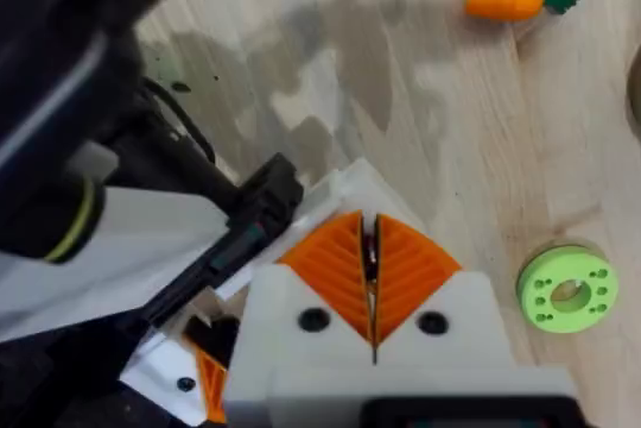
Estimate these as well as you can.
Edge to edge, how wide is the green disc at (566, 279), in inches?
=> That'd be about 3.6 in.
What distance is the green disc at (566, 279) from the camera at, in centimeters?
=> It's roughly 39.8 cm from the lens.
